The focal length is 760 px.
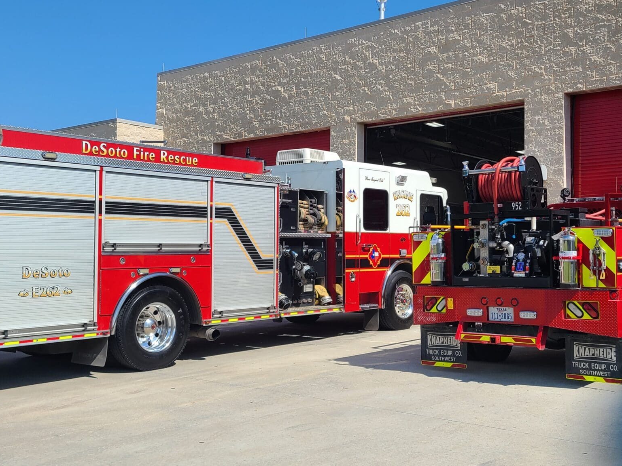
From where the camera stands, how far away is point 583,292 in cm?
801

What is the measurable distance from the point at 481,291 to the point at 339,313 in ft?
25.1

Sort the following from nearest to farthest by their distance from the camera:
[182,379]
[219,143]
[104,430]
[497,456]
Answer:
[497,456] < [104,430] < [182,379] < [219,143]

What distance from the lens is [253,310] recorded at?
10893mm

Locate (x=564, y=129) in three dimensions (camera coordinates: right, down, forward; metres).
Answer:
(5.20, -2.13, 15.40)

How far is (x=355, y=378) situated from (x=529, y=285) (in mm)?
2278

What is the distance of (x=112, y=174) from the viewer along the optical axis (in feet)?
30.4

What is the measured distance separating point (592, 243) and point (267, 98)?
14.4 meters

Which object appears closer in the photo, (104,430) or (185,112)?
(104,430)

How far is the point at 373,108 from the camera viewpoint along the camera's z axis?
18.8 meters

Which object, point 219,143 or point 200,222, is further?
point 219,143

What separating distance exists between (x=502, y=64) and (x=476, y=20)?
49.2 inches

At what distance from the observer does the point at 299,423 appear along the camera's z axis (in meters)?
6.62

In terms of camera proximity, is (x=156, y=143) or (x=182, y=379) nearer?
(x=182, y=379)

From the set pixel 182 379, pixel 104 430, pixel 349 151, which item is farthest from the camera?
pixel 349 151

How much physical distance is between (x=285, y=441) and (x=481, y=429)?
163 cm

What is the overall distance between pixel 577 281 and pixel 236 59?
15.9 meters

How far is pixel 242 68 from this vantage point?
72.0 ft

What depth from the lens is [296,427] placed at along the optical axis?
6489 mm

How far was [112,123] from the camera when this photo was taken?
2357cm

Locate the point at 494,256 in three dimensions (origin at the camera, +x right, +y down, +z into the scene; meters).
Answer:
(2.21, 0.28, 9.08)

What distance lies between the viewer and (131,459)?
5601 mm

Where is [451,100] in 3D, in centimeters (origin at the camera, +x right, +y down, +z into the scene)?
(321, -302, 1721)
